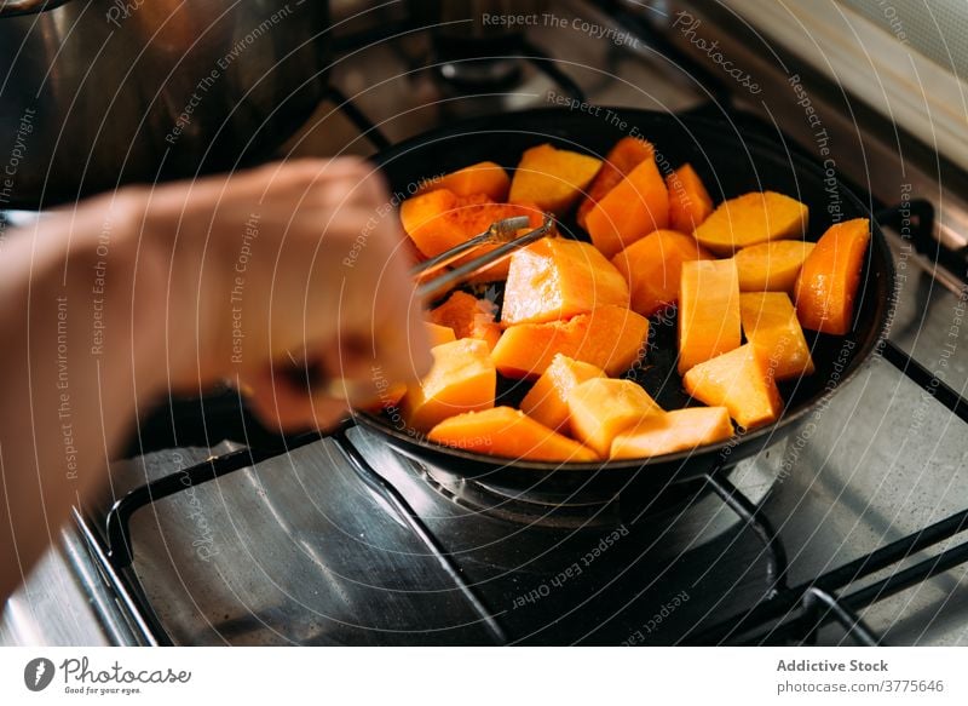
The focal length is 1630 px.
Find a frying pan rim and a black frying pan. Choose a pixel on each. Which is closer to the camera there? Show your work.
Frying pan rim: at (699, 451), depth ~ 71.2 cm
Black frying pan: at (658, 377), depth ~ 83.4 cm
Compare the depths: 71.2 < 83.4
Closer to the camera: frying pan rim
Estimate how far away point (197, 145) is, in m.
0.966
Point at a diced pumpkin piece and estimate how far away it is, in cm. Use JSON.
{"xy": [508, 436], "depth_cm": 76.5}
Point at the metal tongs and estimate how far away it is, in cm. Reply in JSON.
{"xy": [483, 260], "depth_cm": 84.7}
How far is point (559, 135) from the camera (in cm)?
92.4
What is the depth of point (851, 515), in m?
0.786
